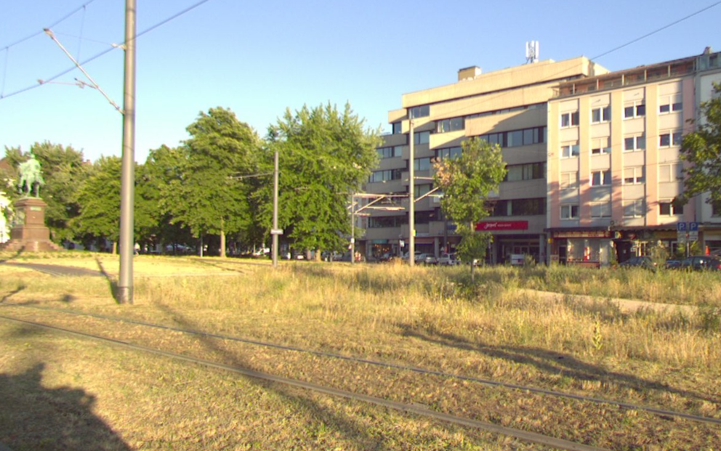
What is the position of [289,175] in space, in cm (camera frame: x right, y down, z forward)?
(-680, -473, 6152)

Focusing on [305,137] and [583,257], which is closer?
[583,257]

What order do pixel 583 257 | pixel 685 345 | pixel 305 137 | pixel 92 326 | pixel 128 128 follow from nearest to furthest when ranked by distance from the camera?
pixel 685 345 → pixel 92 326 → pixel 128 128 → pixel 583 257 → pixel 305 137

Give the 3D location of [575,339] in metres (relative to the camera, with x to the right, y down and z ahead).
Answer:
(3.67, 1.88, 10.12)

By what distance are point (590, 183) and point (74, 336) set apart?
52772 millimetres

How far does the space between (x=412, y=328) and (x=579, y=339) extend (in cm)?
304

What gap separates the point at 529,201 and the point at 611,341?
6056cm

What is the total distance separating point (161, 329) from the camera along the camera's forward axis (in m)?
12.6

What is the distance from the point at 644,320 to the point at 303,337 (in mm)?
6787

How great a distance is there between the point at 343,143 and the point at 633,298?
153ft

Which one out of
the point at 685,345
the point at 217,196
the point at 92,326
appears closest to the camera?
the point at 685,345

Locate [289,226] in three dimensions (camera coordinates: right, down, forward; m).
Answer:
(-6.81, 0.12, 61.20)

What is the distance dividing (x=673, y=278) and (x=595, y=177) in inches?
1528

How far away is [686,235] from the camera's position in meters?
40.6

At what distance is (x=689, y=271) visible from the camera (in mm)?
21935

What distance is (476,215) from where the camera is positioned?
17.4 metres

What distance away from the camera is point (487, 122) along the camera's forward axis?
7200 cm

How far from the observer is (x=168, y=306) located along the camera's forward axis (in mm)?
17840

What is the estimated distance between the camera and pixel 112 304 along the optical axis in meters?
18.8

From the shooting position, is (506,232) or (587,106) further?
(506,232)

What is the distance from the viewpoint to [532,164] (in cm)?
6728

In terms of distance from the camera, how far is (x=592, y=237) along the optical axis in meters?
55.7

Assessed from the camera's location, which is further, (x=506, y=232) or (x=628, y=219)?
(x=506, y=232)
